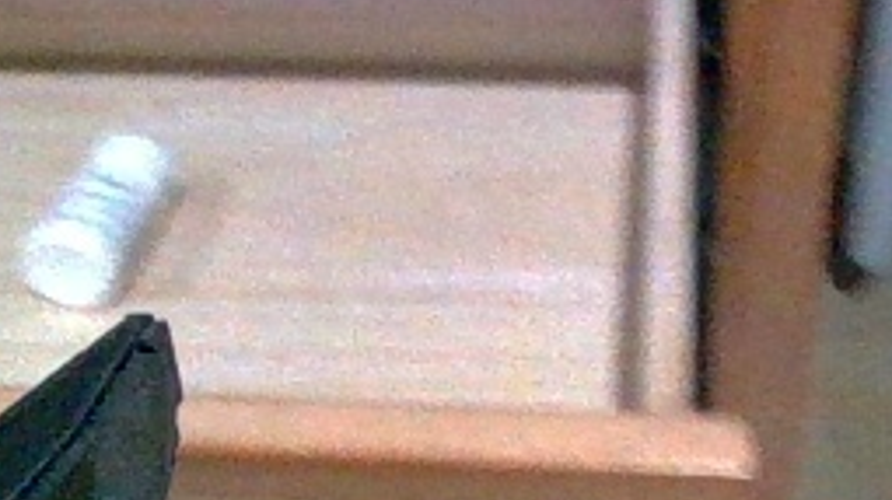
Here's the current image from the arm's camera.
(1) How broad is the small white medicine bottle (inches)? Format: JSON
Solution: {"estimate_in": 1.4}
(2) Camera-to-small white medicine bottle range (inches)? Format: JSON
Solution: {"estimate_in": 17.5}
